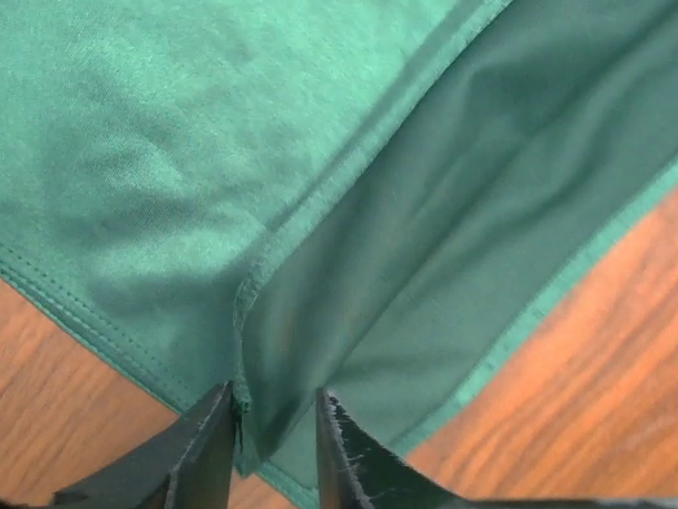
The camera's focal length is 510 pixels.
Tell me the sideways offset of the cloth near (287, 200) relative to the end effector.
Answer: 0.003 metres to the right
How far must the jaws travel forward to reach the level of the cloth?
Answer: 0.066 metres
